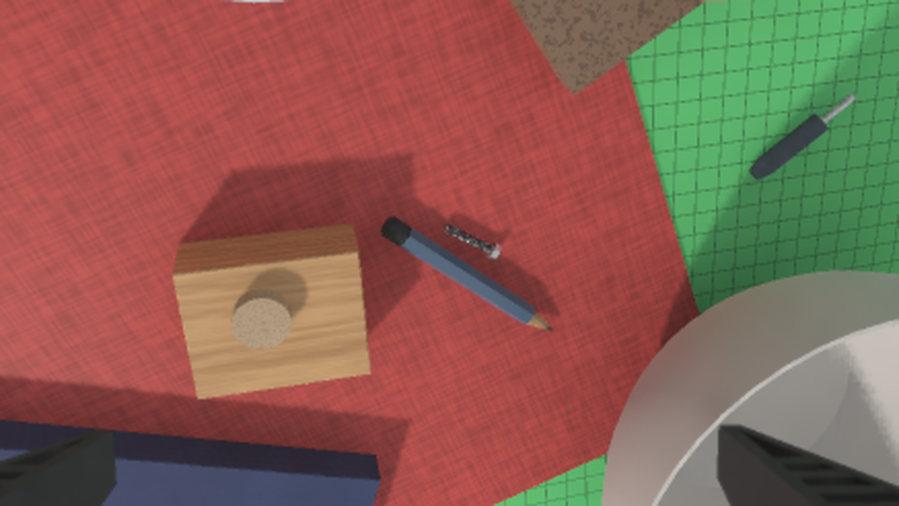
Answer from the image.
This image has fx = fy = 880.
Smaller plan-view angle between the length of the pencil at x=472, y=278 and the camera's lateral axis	38 degrees
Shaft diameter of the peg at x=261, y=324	2.2 cm
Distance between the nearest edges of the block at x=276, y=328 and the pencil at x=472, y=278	1.1 cm
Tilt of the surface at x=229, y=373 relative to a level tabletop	0 degrees
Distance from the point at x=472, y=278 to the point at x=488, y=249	1.4 cm
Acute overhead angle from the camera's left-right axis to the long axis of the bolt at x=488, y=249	32 degrees
